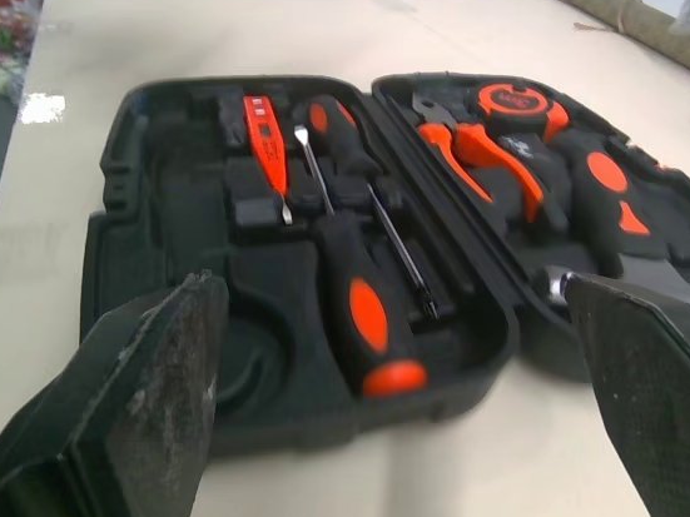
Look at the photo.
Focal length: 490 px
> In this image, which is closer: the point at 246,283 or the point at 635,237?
The point at 246,283
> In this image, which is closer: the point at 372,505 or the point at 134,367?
The point at 134,367
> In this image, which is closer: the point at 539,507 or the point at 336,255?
The point at 539,507
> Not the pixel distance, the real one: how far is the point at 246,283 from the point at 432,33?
463 millimetres
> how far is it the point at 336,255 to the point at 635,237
138 millimetres
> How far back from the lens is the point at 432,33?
543 millimetres
